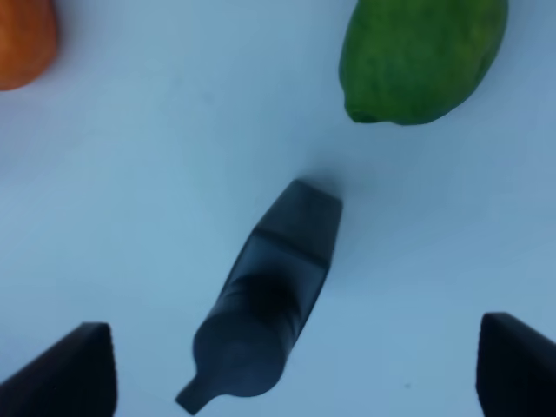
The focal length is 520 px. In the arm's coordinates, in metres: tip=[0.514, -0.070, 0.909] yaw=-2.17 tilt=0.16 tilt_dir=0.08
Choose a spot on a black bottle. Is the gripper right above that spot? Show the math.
Black bottle: pixel (244, 342)
Going straight down, the gripper lands at: (319, 180)
Error right in the image ~ -0.023 m
Error up in the image ~ -0.034 m
Image right, in the arm's axes = (cos(yaw), sin(yaw)) = (cos(-2.17), sin(-2.17)) = (-0.564, -0.826)
Image up, in the arm's axes = (-sin(yaw), cos(yaw)) = (0.826, -0.564)
Move = error right * image right + error up * image up = -0.023 * (-0.564, -0.826) + (-0.034) * (0.826, -0.564) = (-0.015, 0.038) m
New position = tip + move = (0.514, -0.070) + (-0.015, 0.038) = (0.499, -0.032) m
Distance to move = sqrt((-0.015)**2 + 0.038**2) = 0.041 m
Lined up (within 0.02 m)? 0.041 >= 0.02, so no
